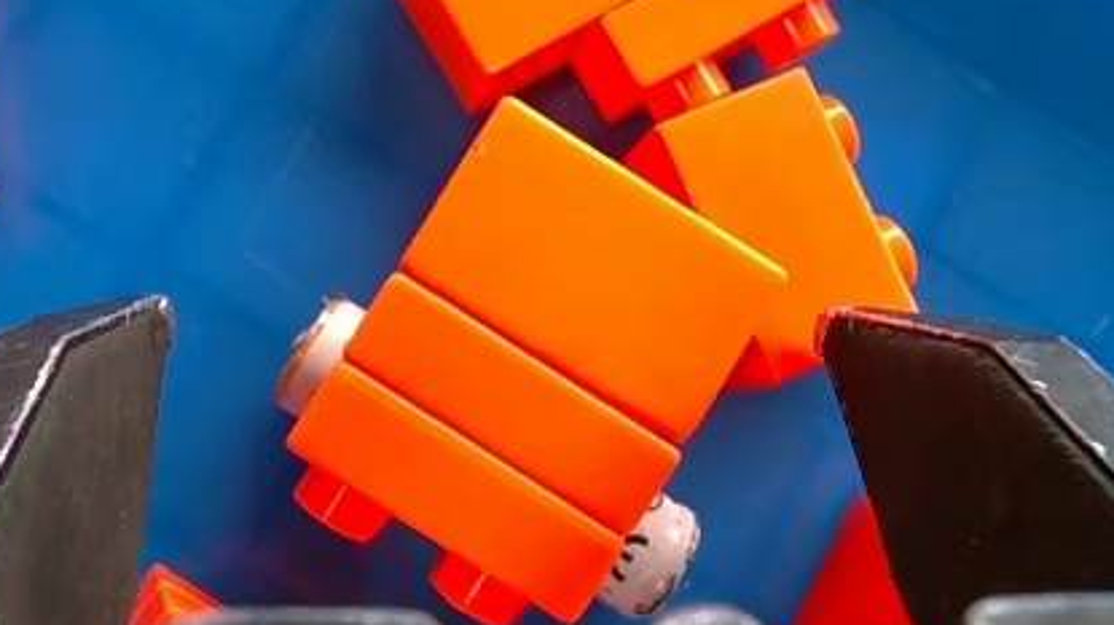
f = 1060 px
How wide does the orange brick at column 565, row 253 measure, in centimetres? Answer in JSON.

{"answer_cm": 2.0}

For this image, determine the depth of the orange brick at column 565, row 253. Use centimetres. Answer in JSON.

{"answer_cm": 10.4}

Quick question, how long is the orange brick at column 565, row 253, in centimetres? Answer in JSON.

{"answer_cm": 3.2}

